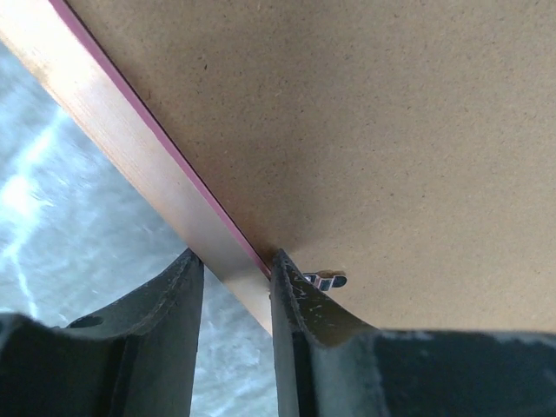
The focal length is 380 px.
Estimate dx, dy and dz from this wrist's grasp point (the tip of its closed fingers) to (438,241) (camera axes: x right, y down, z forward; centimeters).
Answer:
(9.0, -0.3, 3.0)

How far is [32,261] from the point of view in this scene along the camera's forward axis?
13.5 cm

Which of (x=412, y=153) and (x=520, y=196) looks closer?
(x=412, y=153)

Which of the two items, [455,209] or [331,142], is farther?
[455,209]

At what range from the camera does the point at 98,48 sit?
0.100 m

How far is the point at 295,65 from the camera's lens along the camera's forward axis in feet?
0.386

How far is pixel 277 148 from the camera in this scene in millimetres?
132

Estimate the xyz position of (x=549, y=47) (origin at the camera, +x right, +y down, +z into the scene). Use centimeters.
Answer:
(9.5, -5.7, 13.7)

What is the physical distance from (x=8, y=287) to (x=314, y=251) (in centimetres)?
12.4

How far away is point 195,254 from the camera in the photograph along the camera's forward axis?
0.139m

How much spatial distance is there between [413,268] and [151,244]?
0.402 ft

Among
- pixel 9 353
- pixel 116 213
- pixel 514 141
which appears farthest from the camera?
pixel 514 141

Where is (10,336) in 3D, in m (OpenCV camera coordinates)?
(-0.024, 0.012, 0.032)

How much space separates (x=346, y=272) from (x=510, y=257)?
0.301ft

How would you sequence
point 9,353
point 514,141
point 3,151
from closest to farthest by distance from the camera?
point 9,353, point 3,151, point 514,141

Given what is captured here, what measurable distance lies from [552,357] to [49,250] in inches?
5.86

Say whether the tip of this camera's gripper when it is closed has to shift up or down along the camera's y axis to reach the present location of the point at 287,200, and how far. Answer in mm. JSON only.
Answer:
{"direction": "up", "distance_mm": 22}

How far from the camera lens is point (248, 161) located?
0.132 m

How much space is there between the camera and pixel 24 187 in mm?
120

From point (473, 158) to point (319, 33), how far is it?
0.086m

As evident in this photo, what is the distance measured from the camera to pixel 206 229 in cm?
13.5

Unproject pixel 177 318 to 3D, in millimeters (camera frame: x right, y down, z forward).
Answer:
(-21, 23, 78)

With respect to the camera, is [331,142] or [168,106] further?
[331,142]

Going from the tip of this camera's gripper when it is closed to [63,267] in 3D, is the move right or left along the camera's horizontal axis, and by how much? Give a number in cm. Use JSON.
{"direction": "left", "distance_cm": 6.8}

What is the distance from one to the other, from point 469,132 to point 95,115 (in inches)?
5.26

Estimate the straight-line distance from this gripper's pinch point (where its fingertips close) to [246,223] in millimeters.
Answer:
13

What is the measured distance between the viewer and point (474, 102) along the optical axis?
0.465ft
